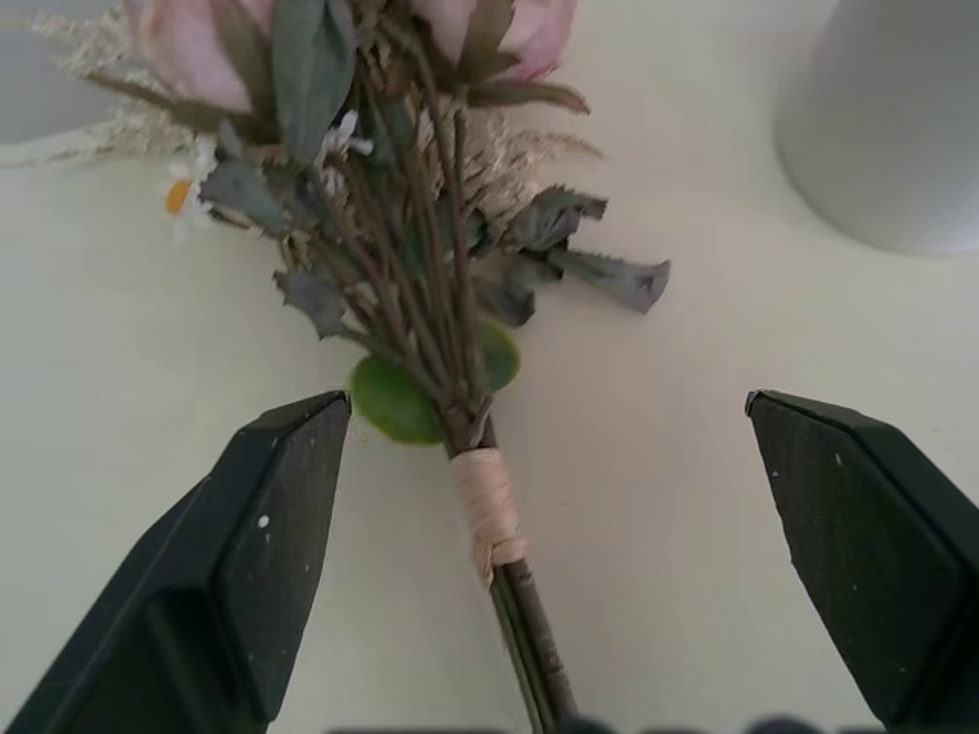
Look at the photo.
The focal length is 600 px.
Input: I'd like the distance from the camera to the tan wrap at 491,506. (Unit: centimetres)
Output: 14 cm or so.
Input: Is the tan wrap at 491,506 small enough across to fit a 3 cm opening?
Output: yes
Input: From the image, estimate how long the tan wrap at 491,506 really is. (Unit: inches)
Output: Roughly 1 in at its longest.
